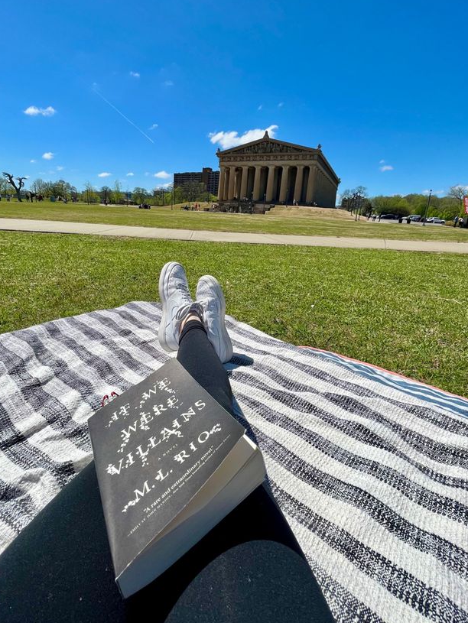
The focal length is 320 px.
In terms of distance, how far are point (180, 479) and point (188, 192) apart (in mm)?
69553

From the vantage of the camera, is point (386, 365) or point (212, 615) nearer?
point (212, 615)

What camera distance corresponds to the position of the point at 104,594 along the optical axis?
0.64 meters

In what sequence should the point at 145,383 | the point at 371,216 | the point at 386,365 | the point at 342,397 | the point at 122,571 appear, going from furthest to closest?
the point at 371,216 → the point at 386,365 → the point at 342,397 → the point at 145,383 → the point at 122,571

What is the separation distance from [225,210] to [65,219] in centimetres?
3326

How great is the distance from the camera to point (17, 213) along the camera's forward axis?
1376 centimetres

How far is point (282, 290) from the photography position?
12.7ft

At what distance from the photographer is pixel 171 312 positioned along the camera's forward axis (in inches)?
82.6

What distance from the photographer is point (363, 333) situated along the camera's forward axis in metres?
2.81

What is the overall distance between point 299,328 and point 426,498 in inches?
74.2

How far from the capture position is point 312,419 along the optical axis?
1.34m

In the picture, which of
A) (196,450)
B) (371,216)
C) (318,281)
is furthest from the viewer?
(371,216)

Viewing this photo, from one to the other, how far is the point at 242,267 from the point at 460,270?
12.7 ft

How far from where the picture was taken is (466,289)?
439 cm

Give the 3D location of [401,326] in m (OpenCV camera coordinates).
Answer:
(1.55, 0.12, 3.02)

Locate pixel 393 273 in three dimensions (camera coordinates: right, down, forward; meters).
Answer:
(2.54, -0.63, 5.14)

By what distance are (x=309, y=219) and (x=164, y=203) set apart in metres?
44.7

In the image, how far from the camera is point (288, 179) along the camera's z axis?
49.1 m

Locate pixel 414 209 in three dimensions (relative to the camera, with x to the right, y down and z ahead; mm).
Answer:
(37321, -21341, 65895)

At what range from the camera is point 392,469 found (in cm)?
108

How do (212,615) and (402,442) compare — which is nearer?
(212,615)

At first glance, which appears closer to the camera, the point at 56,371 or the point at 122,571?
the point at 122,571

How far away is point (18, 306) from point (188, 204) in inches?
2028
